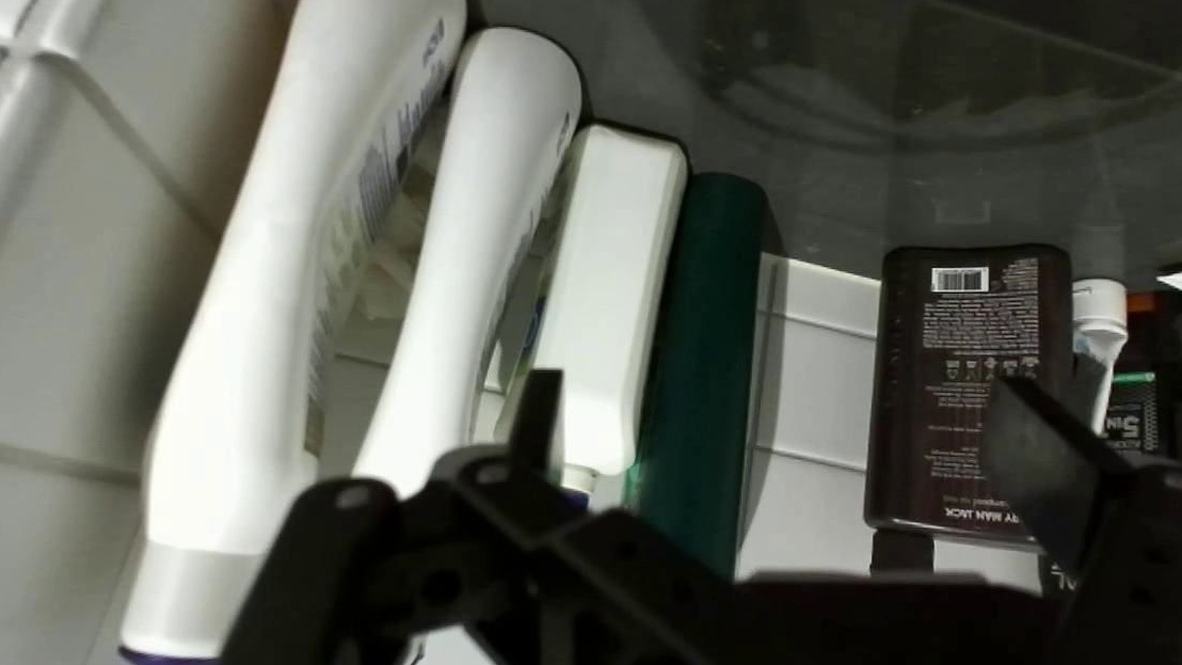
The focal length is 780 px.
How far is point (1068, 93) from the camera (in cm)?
26.4
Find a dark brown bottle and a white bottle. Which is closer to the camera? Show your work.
Dark brown bottle: at (953, 384), depth ≈ 35.5 cm
White bottle: at (611, 278), depth ≈ 31.0 cm
Comparison: 31.0 < 35.5
Closer: white bottle
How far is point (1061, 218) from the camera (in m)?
0.337
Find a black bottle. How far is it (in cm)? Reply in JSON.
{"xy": [1134, 407], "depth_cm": 37.3}
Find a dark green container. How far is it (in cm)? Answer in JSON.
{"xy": [707, 363], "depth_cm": 32.3}
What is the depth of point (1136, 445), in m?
0.370
